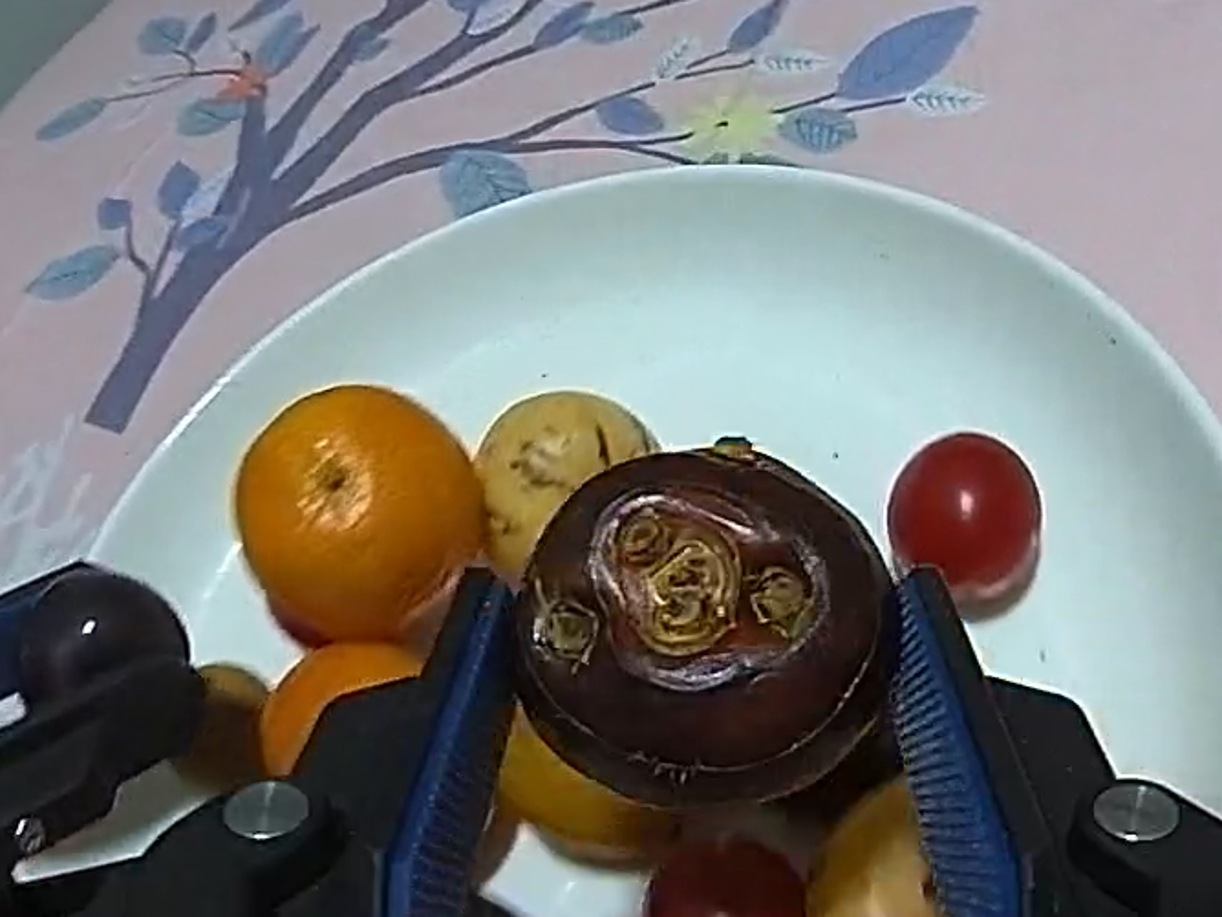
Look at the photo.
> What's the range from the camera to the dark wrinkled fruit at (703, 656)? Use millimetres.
107 mm or so.
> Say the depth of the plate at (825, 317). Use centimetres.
25.3 cm from the camera.
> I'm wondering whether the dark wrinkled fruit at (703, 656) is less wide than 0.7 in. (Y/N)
N.
